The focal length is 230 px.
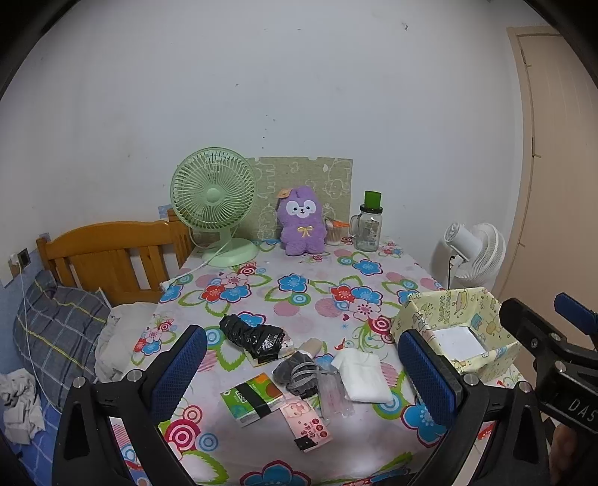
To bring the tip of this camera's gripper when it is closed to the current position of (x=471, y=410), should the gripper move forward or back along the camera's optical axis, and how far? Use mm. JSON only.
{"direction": "back", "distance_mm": 85}

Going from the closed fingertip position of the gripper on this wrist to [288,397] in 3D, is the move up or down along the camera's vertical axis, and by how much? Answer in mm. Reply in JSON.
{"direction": "down", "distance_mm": 156}

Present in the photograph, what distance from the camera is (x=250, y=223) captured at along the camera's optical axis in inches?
30.48

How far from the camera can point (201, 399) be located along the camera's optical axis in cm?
26.5

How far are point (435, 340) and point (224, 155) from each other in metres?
0.539

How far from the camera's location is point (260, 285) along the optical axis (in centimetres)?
54.4

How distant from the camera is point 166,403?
63 millimetres

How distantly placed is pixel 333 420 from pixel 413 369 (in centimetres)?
22.7

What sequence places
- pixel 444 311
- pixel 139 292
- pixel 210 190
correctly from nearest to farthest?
pixel 444 311, pixel 210 190, pixel 139 292

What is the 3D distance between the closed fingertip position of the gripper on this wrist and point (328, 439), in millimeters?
207

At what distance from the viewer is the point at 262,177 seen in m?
0.711

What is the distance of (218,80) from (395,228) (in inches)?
33.29

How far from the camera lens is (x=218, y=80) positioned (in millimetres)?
529

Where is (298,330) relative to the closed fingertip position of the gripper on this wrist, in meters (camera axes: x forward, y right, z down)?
(0.279, -0.006, 0.091)

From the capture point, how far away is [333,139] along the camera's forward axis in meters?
0.680

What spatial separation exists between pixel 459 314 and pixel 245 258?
0.563 m

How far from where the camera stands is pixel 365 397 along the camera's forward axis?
0.834 ft

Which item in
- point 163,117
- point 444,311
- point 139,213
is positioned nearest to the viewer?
point 444,311

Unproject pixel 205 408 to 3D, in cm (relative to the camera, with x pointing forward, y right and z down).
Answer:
(25.4, -13.4, 20.5)

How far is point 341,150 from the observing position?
701 millimetres

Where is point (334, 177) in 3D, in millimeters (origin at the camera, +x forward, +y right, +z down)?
(743, 111, -284)

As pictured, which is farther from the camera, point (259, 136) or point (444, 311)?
point (259, 136)

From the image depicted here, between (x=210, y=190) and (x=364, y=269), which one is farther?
(x=364, y=269)

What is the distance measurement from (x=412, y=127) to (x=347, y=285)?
646mm

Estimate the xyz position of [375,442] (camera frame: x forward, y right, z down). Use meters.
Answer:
(0.213, 0.093, 0.228)

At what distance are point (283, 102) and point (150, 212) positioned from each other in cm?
58.8

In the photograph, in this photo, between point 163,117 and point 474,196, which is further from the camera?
point 474,196
